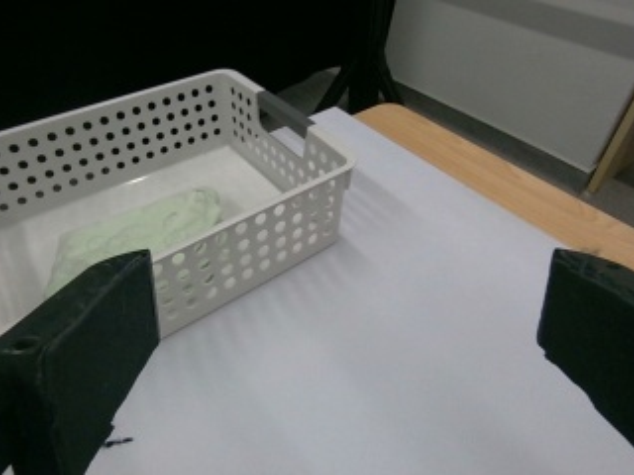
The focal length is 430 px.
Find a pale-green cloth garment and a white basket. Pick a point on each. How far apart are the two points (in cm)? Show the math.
Pale-green cloth garment: at (155, 226), depth: about 35.8 cm
White basket: at (149, 159), depth: about 42.8 cm
Gap in the image plane: about 7.5 cm
Depth gap = 42.8 - 35.8 = 7.0 cm
Straight-line distance = sqrt(gap in the image plane^2 + depth gap^2) = sqrt(7.5^2 + 7.0^2) = 10.3 cm
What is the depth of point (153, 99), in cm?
39.7
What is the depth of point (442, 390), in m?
0.271
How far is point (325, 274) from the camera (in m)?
0.342
